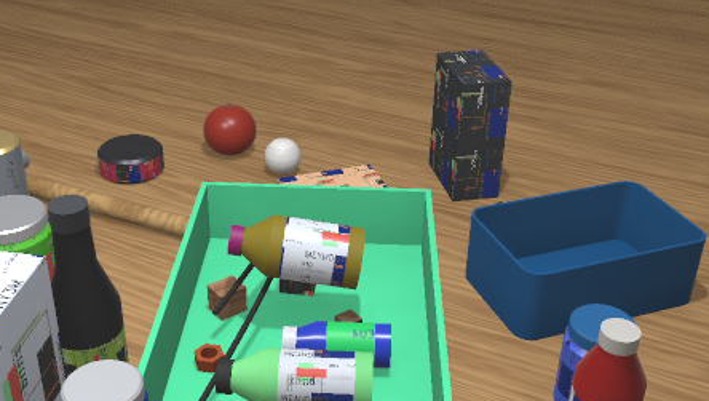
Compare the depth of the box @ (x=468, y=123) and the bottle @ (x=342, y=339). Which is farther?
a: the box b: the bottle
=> a: the box
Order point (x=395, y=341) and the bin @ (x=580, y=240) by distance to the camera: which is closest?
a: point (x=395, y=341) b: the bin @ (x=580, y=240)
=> a: point (x=395, y=341)
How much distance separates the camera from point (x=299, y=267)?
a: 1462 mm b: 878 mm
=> b: 878 mm
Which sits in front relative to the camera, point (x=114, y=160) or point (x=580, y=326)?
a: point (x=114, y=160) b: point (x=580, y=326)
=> b: point (x=580, y=326)
